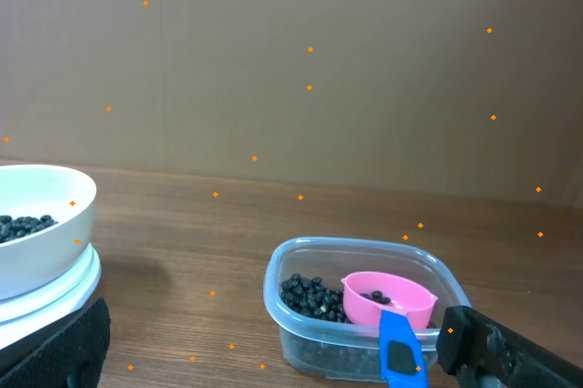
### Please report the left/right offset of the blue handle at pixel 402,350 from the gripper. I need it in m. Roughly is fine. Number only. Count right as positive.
0.07

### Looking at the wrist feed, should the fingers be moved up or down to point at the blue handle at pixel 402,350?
down

